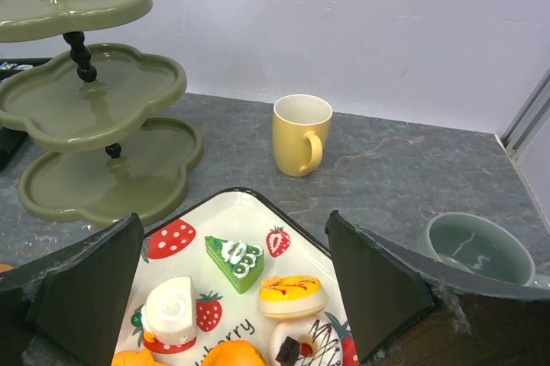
Considering only the image's vertical axis, the way the olive-green stand @ [82, 101] lies from the white donut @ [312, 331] is up.
If the robot picked up the green slice, it would carry it to the olive-green stand @ [82, 101] by moving it to the left in the frame.
The olive-green stand @ [82, 101], as compared with the white donut, is found further to the left in the image.
In image terms, the vertical direction the green slice must move to reach the white donut is down.
